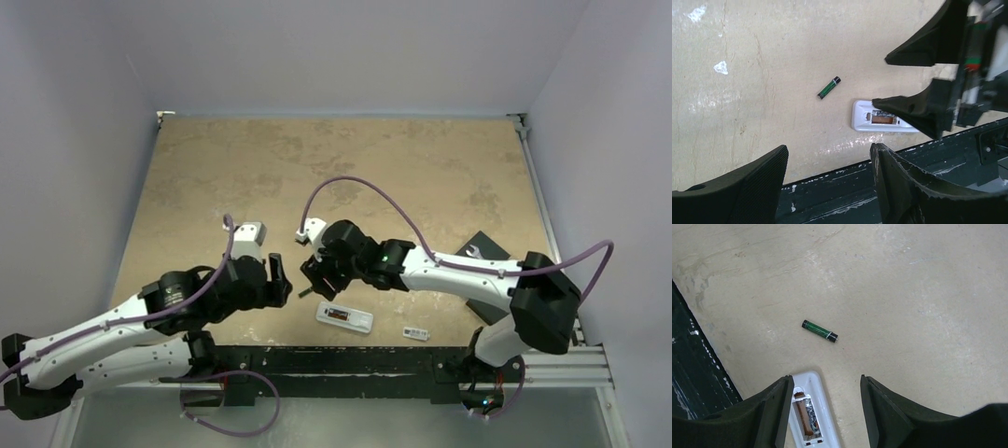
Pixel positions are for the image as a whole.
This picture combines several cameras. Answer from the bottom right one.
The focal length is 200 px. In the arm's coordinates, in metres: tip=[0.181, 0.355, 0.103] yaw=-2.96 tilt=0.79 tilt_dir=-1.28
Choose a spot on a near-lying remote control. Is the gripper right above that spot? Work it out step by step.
Near-lying remote control: at (810, 410)
Spot straight below the gripper: (835, 358)
Error right in the image ≈ -0.027 m
Error up in the image ≈ -0.057 m
Image right, in the arm's axes = (cos(yaw), sin(yaw)) = (cos(-2.96), sin(-2.96)) = (-0.984, -0.181)
Image up, in the arm's axes = (-sin(yaw), cos(yaw)) = (0.181, -0.984)
Move = error right * image right + error up * image up = -0.027 * (-0.984, -0.181) + (-0.057) * (0.181, -0.984) = (0.016, 0.061) m
Goal = tip + move = (0.181, 0.355) + (0.016, 0.061) = (0.197, 0.416) m
Length of the move = sqrt(0.016^2 + 0.061^2) = 0.063 m
Lined up (within 0.02 m)? 0.063 >= 0.02, so no
